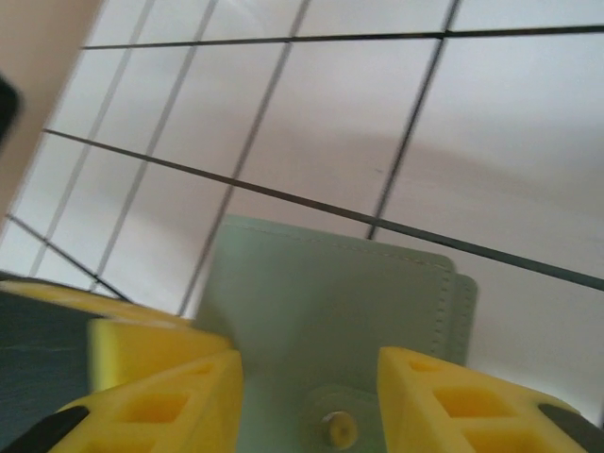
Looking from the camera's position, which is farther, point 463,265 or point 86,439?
point 463,265

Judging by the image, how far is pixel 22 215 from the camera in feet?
1.258

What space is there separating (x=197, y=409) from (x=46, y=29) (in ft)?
1.703

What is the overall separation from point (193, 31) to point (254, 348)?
11.40 inches

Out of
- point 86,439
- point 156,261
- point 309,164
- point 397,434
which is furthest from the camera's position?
point 156,261

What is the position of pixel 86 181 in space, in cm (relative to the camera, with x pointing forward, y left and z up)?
(33.2, 19.3, 4.4)

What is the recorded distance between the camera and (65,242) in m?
0.323

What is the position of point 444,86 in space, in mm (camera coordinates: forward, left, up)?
(176, -68, 69)

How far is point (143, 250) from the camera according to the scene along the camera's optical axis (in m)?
0.263

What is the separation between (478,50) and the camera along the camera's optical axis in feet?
0.565

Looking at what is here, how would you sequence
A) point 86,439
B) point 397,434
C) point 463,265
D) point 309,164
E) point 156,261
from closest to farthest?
point 86,439, point 397,434, point 463,265, point 309,164, point 156,261

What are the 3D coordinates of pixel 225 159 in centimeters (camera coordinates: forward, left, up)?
(24.3, 5.0, 4.6)

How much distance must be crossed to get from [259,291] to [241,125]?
0.543 feet

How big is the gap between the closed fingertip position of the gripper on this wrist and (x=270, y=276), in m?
0.026

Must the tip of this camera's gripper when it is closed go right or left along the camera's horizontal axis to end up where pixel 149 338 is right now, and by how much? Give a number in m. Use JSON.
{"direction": "left", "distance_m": 0.039}

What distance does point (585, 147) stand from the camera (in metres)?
0.140

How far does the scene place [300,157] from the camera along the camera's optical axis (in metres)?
0.211

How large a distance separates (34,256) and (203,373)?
35.4cm

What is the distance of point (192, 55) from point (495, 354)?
0.292 metres

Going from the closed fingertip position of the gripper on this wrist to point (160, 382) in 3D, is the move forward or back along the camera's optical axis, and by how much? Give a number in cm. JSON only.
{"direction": "back", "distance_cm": 2.0}

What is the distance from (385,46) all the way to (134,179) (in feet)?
0.683

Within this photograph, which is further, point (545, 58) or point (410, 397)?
point (545, 58)

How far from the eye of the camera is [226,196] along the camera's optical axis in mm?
234

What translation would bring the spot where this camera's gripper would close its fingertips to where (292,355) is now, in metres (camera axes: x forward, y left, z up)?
(0.004, 0.005, 0.002)

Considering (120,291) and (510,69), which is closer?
(510,69)

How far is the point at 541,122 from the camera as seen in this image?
5.93 inches

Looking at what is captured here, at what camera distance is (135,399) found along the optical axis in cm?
6.9
